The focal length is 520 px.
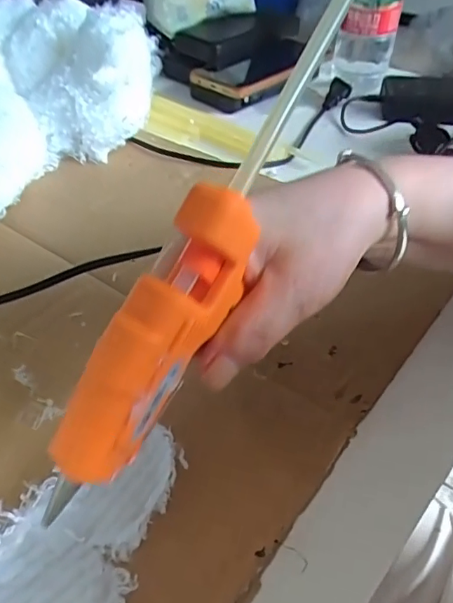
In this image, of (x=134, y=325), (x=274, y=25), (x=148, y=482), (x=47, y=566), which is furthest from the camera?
(x=274, y=25)

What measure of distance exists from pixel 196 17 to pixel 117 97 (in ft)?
0.851

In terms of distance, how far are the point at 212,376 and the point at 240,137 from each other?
36.5 centimetres

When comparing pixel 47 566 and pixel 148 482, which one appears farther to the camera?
pixel 148 482

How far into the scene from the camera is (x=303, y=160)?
0.499m

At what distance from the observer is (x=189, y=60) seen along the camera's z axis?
64.4 centimetres

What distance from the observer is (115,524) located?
9.07 inches

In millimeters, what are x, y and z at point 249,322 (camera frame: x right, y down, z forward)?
(9, 9, 206)

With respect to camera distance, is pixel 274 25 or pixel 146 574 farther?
pixel 274 25

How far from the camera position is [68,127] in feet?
1.600

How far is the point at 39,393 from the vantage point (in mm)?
290

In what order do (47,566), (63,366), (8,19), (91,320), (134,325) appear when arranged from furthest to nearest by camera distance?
(8,19) > (91,320) > (63,366) > (47,566) > (134,325)

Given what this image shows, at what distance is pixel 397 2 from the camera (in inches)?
22.88

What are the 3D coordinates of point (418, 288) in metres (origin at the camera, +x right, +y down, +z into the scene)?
(0.122, -0.007, 0.338)

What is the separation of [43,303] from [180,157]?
0.707 feet

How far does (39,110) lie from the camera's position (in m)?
0.496

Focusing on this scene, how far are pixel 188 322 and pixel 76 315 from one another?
187 mm

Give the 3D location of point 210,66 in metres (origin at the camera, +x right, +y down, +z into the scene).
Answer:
(-0.020, -0.280, 0.642)

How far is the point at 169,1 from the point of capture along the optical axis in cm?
65.5

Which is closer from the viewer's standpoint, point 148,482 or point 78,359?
point 148,482

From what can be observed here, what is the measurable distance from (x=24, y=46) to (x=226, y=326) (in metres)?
0.473

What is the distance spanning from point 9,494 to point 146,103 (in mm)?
388

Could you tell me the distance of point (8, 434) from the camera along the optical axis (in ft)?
0.879
